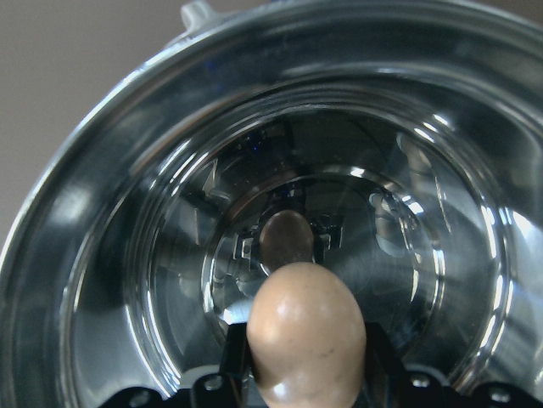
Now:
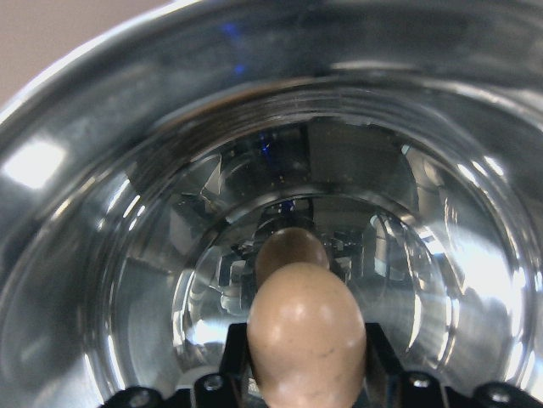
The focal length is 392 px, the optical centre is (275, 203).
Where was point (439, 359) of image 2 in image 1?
[433, 304]
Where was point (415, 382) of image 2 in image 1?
on the gripper
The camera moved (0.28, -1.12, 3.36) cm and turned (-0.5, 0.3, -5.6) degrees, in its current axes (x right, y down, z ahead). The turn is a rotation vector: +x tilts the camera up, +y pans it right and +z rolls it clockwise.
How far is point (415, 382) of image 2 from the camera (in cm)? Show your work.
Match in image 1: it moves with the camera, so can't triangulate
Depth ≈ 11.0 cm
